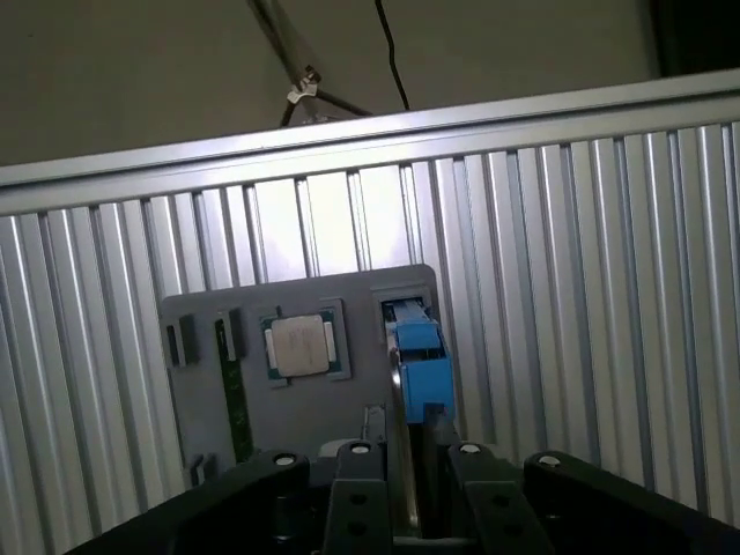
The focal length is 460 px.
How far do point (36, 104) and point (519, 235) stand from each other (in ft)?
3.953

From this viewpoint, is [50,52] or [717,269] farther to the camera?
[50,52]

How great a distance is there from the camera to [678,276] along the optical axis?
1.083 ft

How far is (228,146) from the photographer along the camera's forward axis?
1.060 ft

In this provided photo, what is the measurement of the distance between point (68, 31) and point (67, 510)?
112.8 cm

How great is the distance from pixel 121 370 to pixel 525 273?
0.309 meters

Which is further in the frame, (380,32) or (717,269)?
(380,32)

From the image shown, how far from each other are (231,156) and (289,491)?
0.907 ft

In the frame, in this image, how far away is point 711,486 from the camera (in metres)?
0.338

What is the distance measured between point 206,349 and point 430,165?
0.209 metres

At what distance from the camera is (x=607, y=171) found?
32.6 cm

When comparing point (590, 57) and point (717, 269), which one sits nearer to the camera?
point (717, 269)

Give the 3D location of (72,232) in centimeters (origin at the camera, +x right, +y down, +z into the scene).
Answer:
(-22.0, -3.7, 33.3)

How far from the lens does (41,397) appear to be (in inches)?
13.47

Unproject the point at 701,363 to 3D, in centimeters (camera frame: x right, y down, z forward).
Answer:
(24.4, 5.9, 33.3)

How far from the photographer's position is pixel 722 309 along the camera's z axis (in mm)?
331

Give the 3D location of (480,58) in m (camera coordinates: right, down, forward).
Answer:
(0.250, -0.513, 1.037)

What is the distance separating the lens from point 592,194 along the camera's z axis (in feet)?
1.073

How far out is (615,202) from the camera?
32.7 centimetres

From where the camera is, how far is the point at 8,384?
1.120ft

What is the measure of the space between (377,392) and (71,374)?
23.2 centimetres
